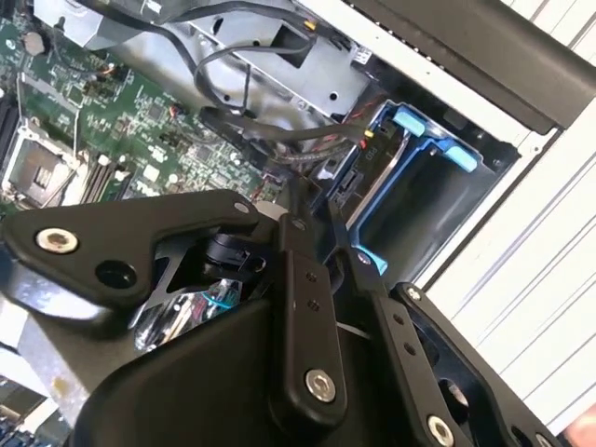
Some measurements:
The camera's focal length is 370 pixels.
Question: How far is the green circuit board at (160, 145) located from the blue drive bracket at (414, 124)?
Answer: 9.9 inches

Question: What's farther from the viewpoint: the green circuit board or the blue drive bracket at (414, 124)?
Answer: The green circuit board

